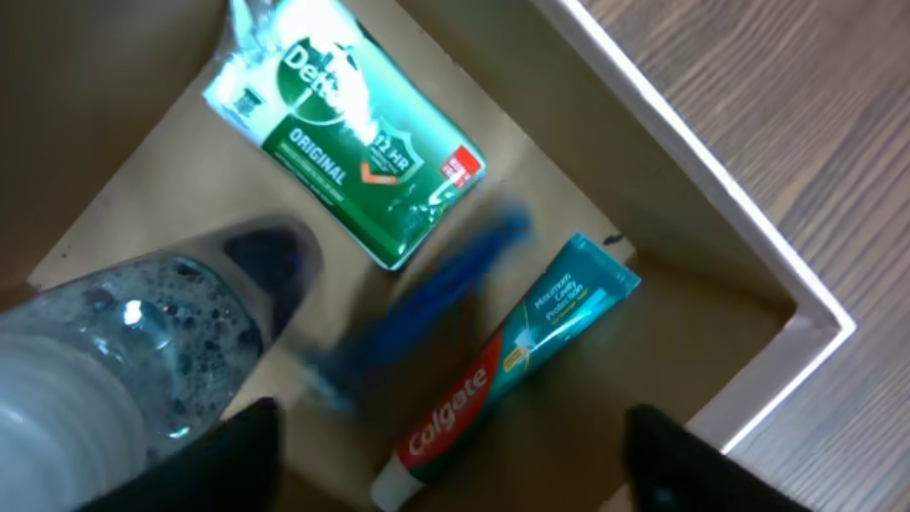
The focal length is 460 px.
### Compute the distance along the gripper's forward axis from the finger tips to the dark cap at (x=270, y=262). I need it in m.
0.058 metres.

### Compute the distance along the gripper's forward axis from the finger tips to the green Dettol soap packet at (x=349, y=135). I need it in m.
0.087 metres.

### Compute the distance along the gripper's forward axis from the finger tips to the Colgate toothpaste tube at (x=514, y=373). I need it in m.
0.083 metres.

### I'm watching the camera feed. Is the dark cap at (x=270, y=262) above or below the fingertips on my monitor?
Above.

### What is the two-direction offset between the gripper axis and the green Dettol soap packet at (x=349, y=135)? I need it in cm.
Left: 3.6 centimetres, then up: 4.0 centimetres.

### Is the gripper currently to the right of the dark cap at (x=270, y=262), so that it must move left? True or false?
True.

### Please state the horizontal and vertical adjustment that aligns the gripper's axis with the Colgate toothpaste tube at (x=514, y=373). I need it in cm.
Right: 2.5 centimetres, then down: 5.7 centimetres.

